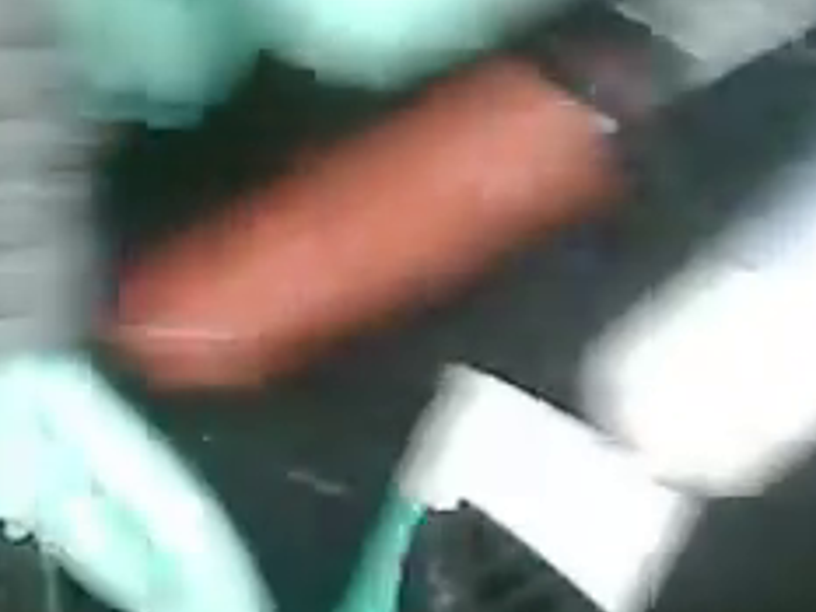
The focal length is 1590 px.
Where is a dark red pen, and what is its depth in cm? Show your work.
Location: (362, 225)
Endpoints: (121, 357), (598, 106)
Apparent span = √((598 − 121)² + (357 − 106)²) = 539 px
Physical span ≈ 4.9 cm
Distance from the camera = focal length × physical span ÷ apparent span = 1590 × 4.9 ÷ 539 = 14.5 cm
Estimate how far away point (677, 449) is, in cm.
15.4
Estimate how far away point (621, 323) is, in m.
0.152
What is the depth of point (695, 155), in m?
0.148
